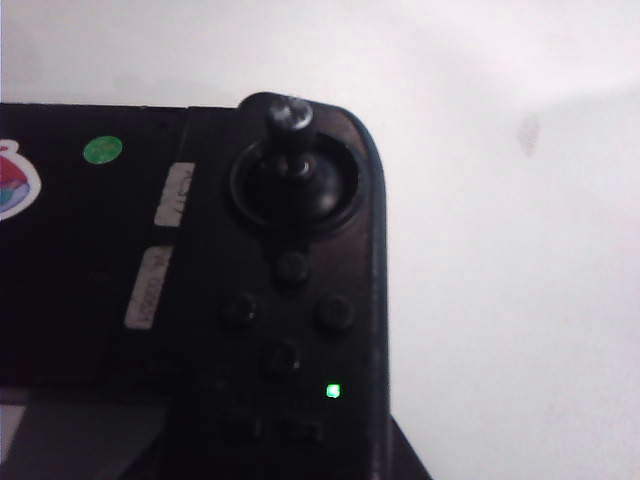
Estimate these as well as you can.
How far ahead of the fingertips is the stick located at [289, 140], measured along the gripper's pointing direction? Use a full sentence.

The forward offset of the stick located at [289, 140] from the gripper's fingertips along the approach axis is 1.9 cm.

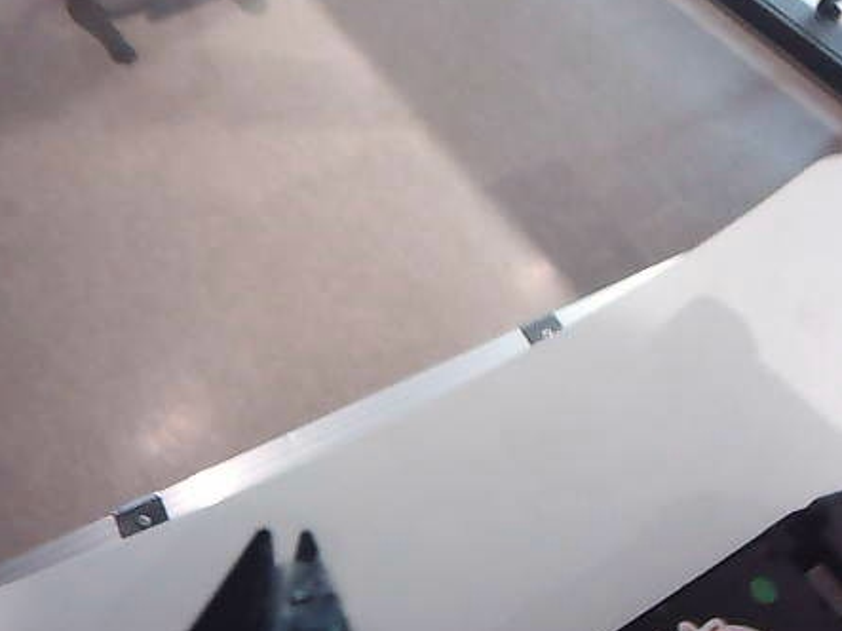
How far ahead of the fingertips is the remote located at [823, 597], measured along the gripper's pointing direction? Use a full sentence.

The forward offset of the remote located at [823, 597] from the gripper's fingertips along the approach axis is 16.8 cm.

